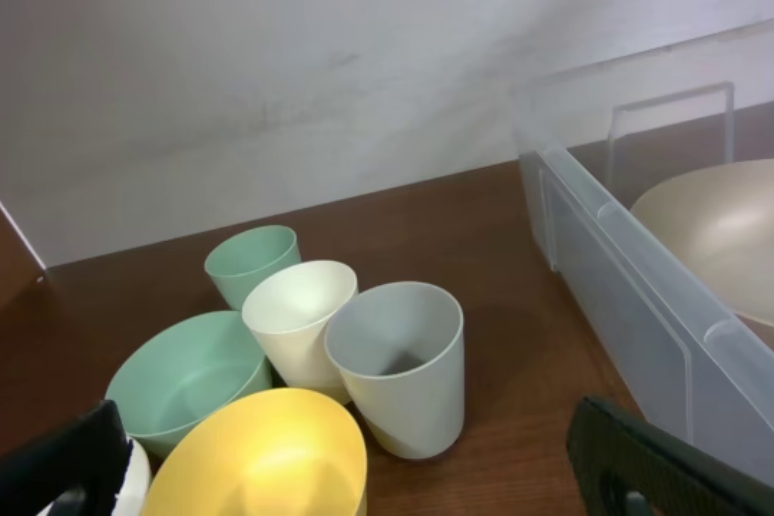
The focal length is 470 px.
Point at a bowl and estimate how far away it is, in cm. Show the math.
Position in the image: (270, 460)
Edge pixels: (174, 452), (364, 452)
Size in pixels = 364 - 174 = 190 px
True size ~ 10.8 cm
Distance = focal length * true size / size in pixels = 470 * 10.8 / 190 = 26.7 cm
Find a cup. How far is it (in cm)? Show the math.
Position in the image: (394, 334)
Edge pixels: (394, 283), (394, 453)
Size in pixels = 453 - 283 = 170 px
True size ~ 9.8 cm
Distance = focal length * true size / size in pixels = 470 * 9.8 / 170 = 27.1 cm
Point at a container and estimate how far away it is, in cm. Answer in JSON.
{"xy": [674, 109], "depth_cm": 40.2}
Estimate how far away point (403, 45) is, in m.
0.533
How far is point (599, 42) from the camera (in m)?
0.521
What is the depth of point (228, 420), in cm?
27.9
